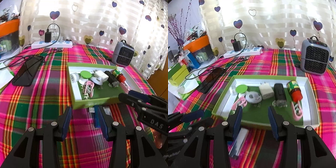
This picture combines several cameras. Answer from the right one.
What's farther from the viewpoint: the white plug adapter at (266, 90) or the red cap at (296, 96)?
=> The white plug adapter
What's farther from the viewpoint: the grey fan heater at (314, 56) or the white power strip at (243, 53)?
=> The white power strip
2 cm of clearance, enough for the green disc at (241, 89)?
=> No
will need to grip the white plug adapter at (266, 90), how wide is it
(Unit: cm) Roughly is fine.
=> Roughly 3 cm
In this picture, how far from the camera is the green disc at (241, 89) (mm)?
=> Roughly 213 mm
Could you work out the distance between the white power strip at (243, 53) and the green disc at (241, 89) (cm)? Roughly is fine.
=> Roughly 31 cm
